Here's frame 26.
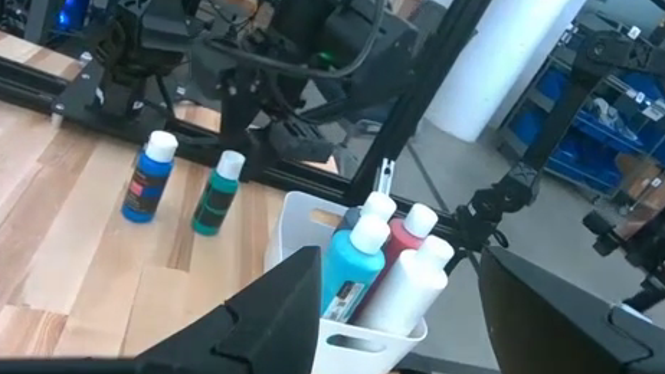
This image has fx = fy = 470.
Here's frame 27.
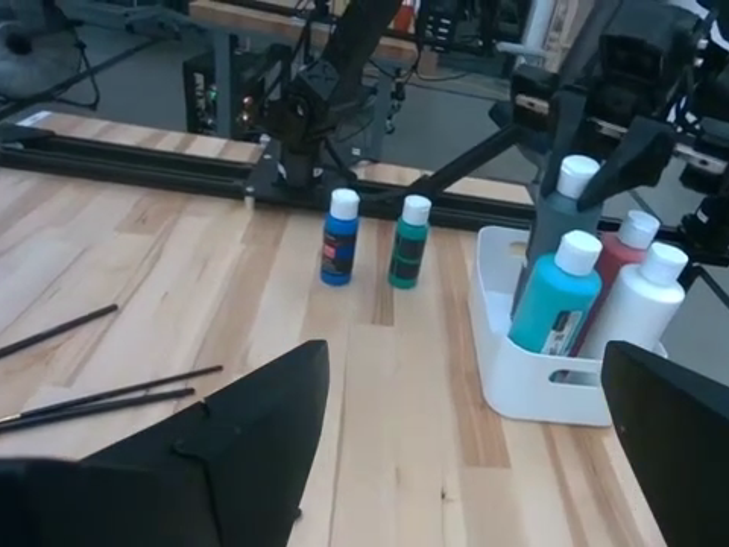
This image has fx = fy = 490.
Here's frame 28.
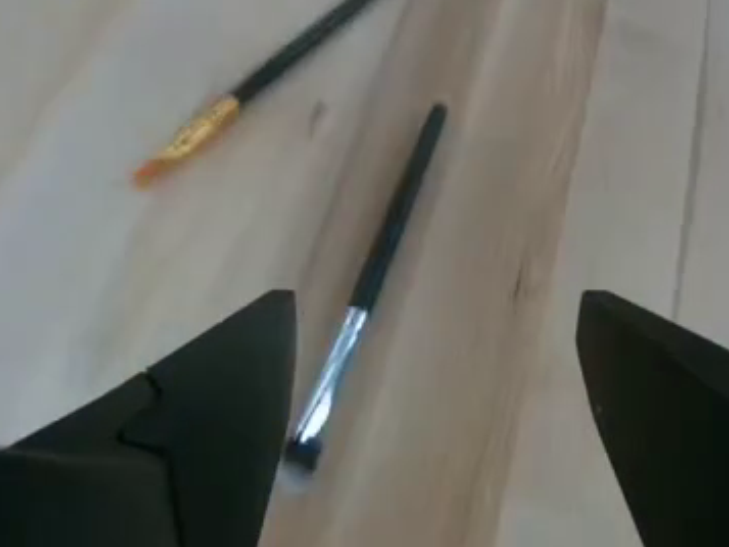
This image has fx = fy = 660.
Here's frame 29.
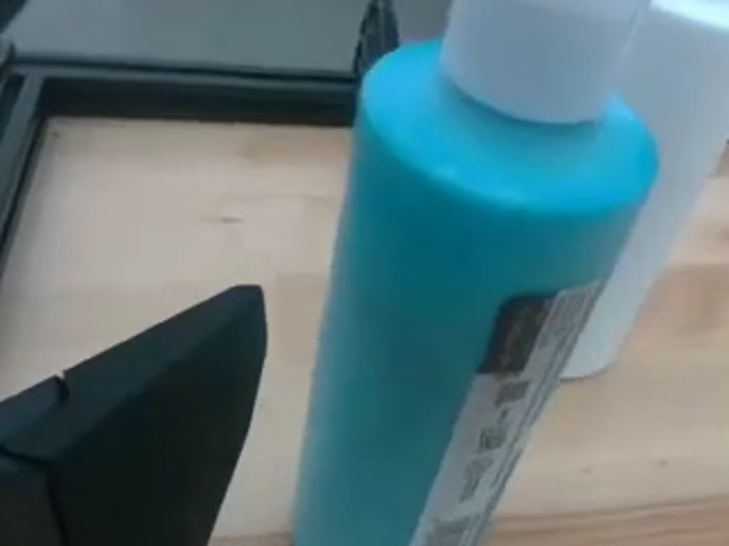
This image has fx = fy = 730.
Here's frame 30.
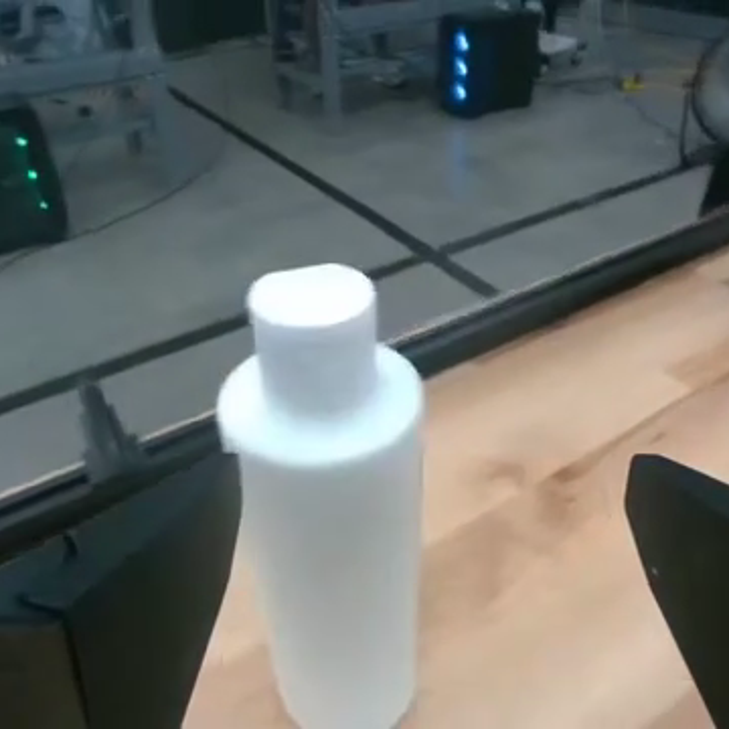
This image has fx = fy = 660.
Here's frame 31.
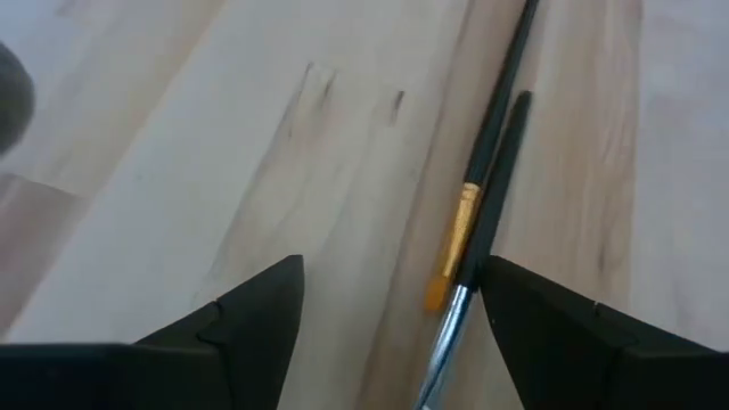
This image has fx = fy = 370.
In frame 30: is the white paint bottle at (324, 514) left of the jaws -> yes
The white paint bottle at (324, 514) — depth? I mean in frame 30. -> 15 cm
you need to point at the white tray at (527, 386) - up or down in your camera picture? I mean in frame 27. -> down
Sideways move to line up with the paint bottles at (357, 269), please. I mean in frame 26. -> 2 cm to the left
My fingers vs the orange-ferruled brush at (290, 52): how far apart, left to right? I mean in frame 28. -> 5 cm to the left
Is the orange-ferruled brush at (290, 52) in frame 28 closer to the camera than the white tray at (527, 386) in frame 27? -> yes
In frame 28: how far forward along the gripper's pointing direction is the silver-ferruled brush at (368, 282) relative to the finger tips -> 9 cm
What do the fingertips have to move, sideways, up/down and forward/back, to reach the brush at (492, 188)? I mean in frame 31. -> 3 cm to the right; 2 cm up; 3 cm forward
